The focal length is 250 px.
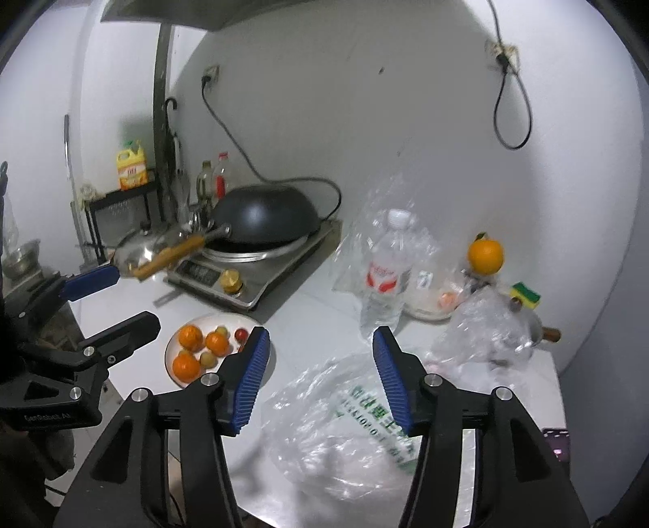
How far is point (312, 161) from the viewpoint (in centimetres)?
71.4

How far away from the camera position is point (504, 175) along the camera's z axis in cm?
47.9

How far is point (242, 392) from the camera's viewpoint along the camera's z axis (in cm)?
7.8

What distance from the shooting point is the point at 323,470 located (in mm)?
221

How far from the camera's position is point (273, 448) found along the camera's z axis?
0.244 meters

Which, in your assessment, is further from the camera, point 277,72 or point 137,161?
point 137,161

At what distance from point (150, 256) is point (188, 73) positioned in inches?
32.81

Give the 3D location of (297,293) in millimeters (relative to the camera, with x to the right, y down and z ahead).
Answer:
(-52, 61, 547)

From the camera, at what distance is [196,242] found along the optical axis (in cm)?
50.5

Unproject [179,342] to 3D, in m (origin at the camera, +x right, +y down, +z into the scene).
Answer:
(-0.230, 0.125, 0.348)

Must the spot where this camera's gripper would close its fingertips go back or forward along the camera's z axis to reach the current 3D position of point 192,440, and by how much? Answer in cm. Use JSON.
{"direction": "back", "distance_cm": 7.9}

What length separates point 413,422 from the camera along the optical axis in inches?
2.50

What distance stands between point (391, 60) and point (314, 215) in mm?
490

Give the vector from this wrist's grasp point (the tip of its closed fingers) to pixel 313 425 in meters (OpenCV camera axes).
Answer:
(-0.011, 0.169, 0.146)

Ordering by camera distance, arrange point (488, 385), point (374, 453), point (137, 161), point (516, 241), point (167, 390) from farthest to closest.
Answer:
point (137, 161), point (516, 241), point (167, 390), point (488, 385), point (374, 453)

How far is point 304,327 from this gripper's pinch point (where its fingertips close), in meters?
0.335

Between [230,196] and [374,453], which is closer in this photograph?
[374,453]

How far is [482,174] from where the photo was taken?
1.668ft

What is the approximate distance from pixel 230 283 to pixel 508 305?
490 millimetres

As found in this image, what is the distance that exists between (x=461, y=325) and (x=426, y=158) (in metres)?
0.449

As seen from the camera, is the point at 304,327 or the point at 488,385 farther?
the point at 304,327

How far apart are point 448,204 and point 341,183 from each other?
0.309m

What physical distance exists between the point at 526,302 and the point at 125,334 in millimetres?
750

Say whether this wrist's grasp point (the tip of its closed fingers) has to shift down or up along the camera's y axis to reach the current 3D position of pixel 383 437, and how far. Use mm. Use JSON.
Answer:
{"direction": "down", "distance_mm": 187}

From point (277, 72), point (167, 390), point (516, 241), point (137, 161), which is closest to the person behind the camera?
point (167, 390)

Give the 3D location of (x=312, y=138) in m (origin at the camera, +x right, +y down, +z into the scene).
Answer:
(-0.025, -0.380, 0.679)

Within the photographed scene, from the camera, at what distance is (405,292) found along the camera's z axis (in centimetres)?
37.5
